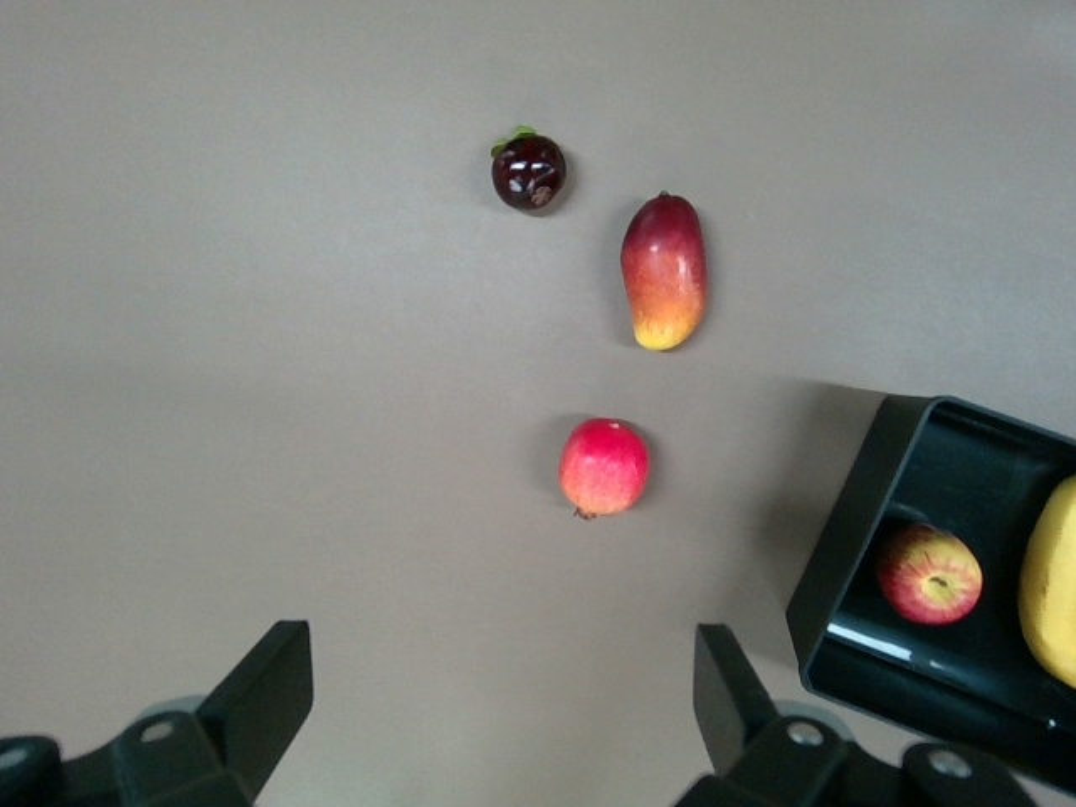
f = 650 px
> Suppose I mirror this picture across its vertical axis. Would the apple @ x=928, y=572 then appear on the left or right?
left
> If the banana rolls and bumps the round fruit @ x=602, y=458, does the round fruit @ x=602, y=458 get pushed left or right as the camera sees it?
left
> Scanning the image like a line of English text, which would you come to first, the banana or the round fruit @ x=602, y=458?
the round fruit
> Which half, top or bottom, does the apple occupy after the frame is given a three-quarter turn anticlockwise?
bottom
